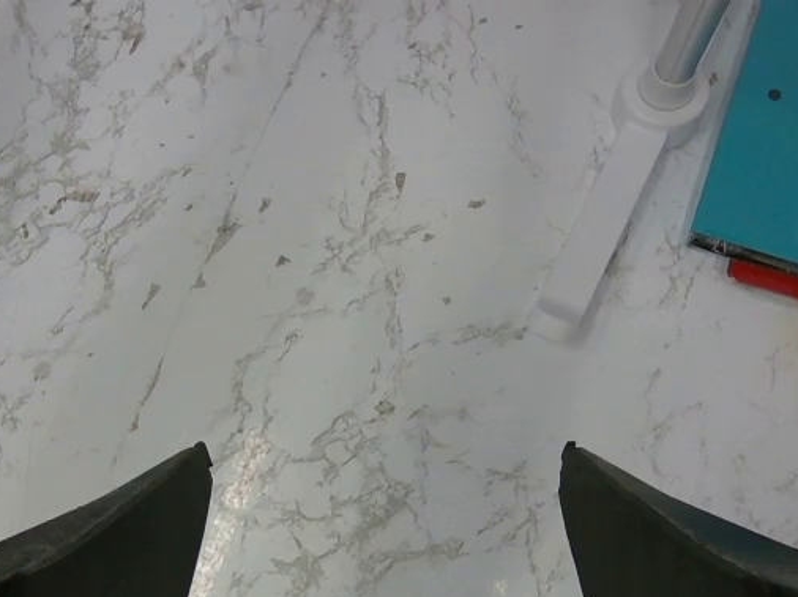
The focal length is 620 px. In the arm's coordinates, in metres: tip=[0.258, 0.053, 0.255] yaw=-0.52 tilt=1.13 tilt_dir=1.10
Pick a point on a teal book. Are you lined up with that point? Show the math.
Teal book: pixel (773, 142)
Going straight down, the gripper lands at: (428, 512)
Error right in the image ≈ 0.228 m
Error up in the image ≈ 0.227 m
Image right, in the arm's axes = (cos(yaw), sin(yaw)) = (cos(-0.52), sin(-0.52)) = (0.868, -0.497)
Image up, in the arm's axes = (-sin(yaw), cos(yaw)) = (0.497, 0.868)
Move = error right × image right + error up × image up = 0.228 × (0.868, -0.497) + 0.227 × (0.497, 0.868) = (0.311, 0.084) m
New position = tip + move = (0.258, 0.053) + (0.311, 0.084) = (0.569, 0.137) m
Length of the move = √(0.311² + 0.084²) = 0.322 m
Lined up (within 0.02 m)? 0.322 ≥ 0.02, so no
